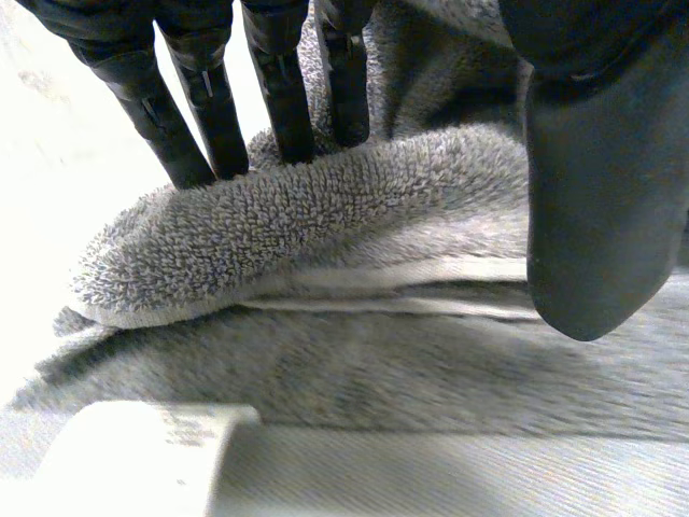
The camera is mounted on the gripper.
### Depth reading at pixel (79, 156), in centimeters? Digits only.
60.6

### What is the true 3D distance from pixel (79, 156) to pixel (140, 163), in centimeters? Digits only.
14.6

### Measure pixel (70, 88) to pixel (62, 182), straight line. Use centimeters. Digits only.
16.6

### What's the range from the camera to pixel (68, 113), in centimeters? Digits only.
58.5

